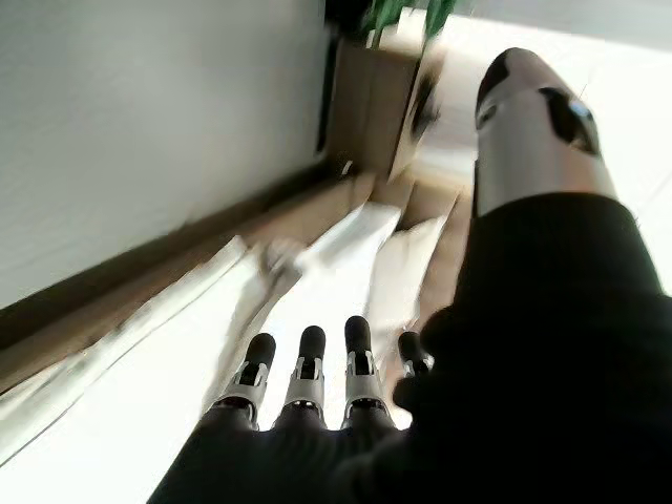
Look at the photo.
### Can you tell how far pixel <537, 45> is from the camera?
Approx. 106.3 centimeters

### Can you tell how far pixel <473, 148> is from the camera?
Approx. 127.9 centimeters

